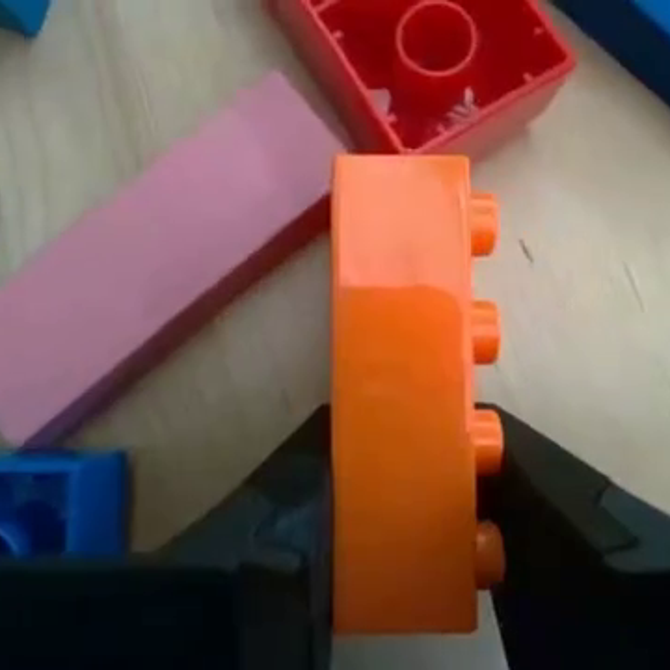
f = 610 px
Suppose the pink bar is rotated so it points at the orange block seen at <415, 440>. Does it then point left or right in the camera's view?

right

For a person facing the camera, which one is on their right, the orange block seen at <415, 440> or the pink bar?

the pink bar

Ranking the objects by how close they appear to the image's bottom edge, closest first, does the pink bar rank above the orange block seen at <415, 440>?

no

